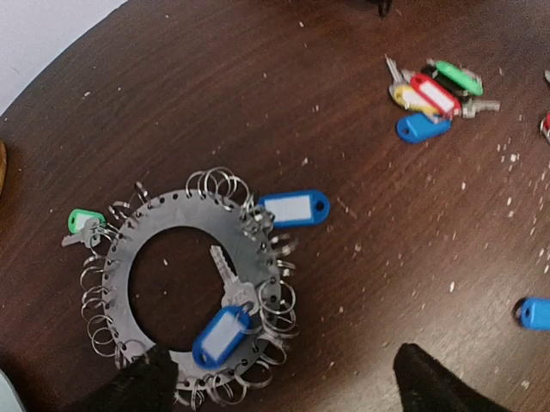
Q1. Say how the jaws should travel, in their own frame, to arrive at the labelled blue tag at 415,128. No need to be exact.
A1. right 9 centimeters; up 6 centimeters; forward 14 centimeters

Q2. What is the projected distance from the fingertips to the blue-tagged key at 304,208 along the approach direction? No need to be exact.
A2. 11 centimeters

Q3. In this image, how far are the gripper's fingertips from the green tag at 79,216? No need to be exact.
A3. 22 centimeters

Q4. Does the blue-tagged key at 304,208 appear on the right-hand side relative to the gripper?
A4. yes

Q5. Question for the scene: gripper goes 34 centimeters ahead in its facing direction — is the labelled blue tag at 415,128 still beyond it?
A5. no

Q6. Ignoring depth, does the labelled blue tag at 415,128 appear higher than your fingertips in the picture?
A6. yes

